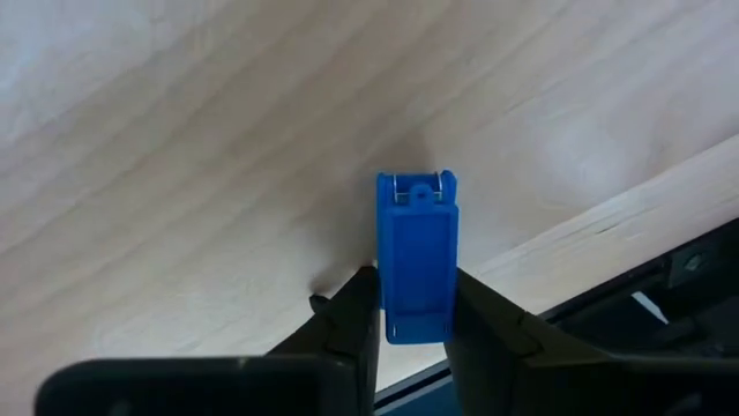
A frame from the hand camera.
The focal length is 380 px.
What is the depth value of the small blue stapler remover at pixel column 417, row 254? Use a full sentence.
Along the camera's viewing axis, the small blue stapler remover at pixel column 417, row 254 is 3.2 in out.

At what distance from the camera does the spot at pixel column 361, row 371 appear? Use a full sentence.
Judging by eye, the spot at pixel column 361, row 371 is 2.5 in from the camera.

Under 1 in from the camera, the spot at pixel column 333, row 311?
Nope.

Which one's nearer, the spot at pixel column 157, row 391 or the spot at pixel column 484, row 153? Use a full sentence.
Between the spot at pixel column 484, row 153 and the spot at pixel column 157, row 391, the nearer to the camera turns out to be the spot at pixel column 157, row 391.

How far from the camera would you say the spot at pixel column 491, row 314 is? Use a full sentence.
The depth of the spot at pixel column 491, row 314 is 2.9 in.

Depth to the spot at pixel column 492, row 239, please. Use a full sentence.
The distance between the lens and the spot at pixel column 492, row 239 is 4.2 in.

